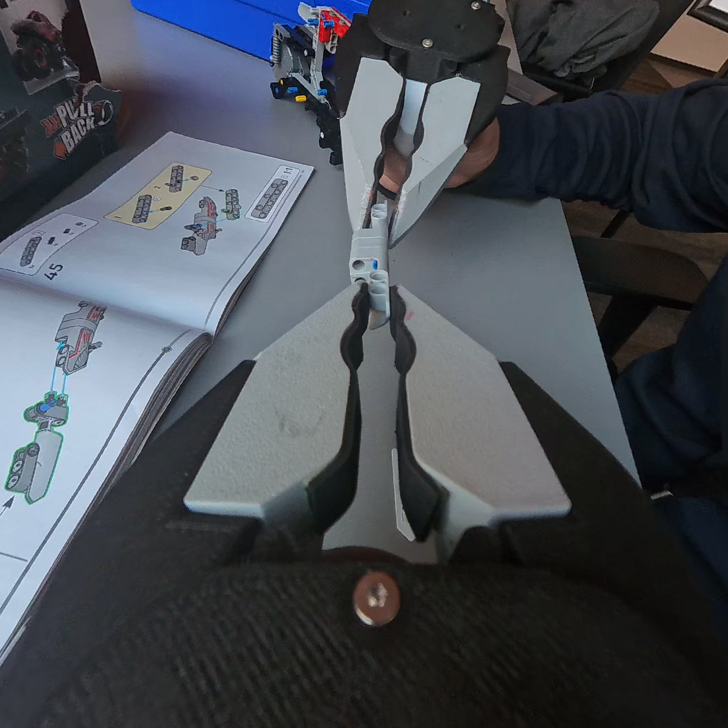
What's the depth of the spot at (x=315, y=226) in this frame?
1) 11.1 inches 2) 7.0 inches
1
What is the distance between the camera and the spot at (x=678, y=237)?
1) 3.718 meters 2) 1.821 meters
2
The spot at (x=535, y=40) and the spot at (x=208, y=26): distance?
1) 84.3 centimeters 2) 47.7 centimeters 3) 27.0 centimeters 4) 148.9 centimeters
1
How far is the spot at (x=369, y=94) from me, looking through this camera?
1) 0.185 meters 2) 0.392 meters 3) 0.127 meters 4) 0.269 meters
1
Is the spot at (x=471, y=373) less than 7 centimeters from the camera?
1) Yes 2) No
2
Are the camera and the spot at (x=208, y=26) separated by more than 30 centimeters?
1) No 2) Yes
2
